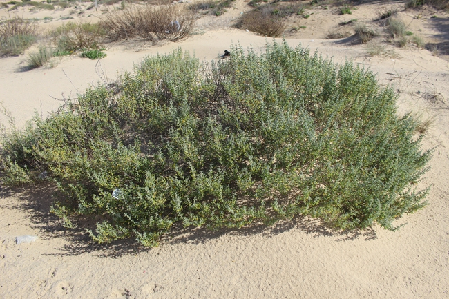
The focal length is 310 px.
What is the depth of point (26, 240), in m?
3.625
